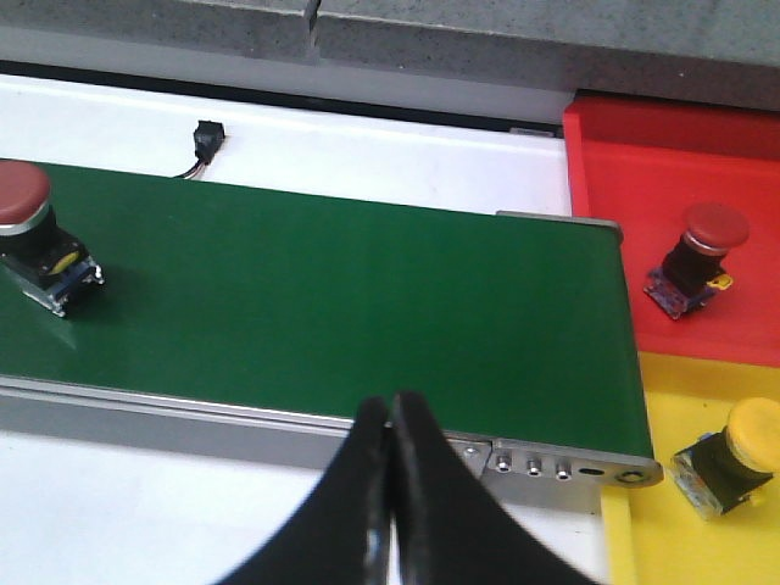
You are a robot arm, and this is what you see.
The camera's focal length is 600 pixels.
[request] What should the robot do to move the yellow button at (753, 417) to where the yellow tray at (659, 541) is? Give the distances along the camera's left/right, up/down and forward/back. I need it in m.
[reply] Left by 0.029 metres / down by 0.074 metres / forward by 0.034 metres.
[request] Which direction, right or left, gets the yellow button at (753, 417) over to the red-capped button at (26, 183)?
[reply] Left.
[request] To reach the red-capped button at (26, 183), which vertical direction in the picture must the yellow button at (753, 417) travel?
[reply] Up.
